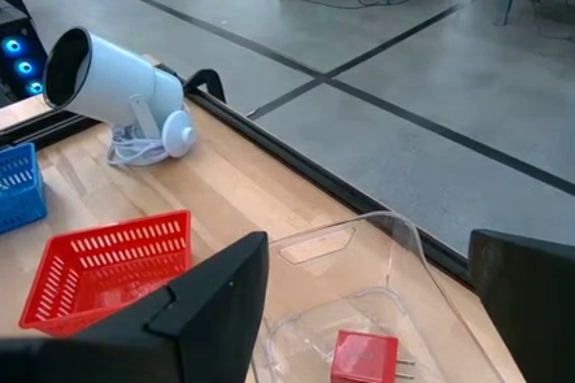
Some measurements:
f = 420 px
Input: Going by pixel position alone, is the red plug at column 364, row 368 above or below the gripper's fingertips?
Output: below
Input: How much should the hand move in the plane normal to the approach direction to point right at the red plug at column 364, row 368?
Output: 1.5 centimeters to the right, 22.9 centimeters down
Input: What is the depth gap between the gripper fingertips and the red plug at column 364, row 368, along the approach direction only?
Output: 19.0 centimeters
